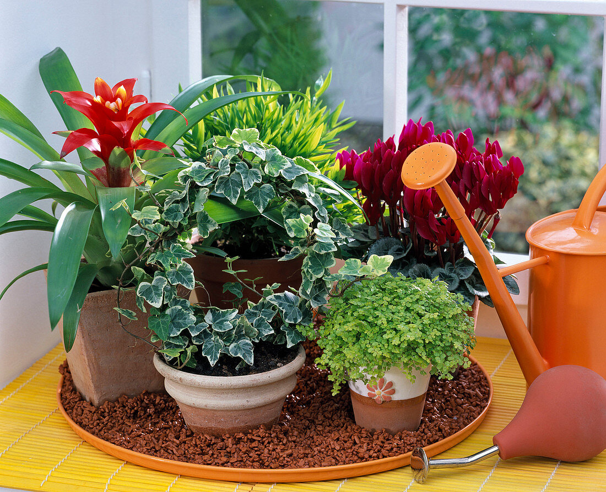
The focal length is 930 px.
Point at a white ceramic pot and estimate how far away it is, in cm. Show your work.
Location: (231, 396)
Opposite edges: (175, 399), (294, 387)
Size in the image = √((294 - 175)² + (399 - 387)²) = 120 px
True size ≈ 11.4 cm
Distance = focal length × true size / size in the image = 930 × 11.4 / 120 = 88.3 cm
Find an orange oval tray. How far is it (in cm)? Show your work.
Location: (263, 472)
Opposite edges: (87, 442), (481, 420)
Size in the image = √((481 - 87)² + (442 - 420)²) = 395 px
True size ≈ 36.4 cm
Distance = focal length × true size / size in the image = 930 × 36.4 / 395 = 85.7 cm
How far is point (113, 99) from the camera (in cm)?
88.1
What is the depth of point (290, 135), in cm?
105.7
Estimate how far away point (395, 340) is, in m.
0.838
